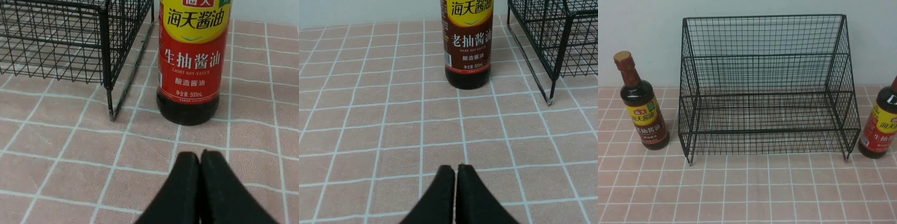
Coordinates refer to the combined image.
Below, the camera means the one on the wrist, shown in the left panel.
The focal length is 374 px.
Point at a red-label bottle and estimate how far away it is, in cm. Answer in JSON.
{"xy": [195, 42], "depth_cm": 32.0}
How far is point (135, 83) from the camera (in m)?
0.448
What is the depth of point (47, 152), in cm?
35.1
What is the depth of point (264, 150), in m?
0.368
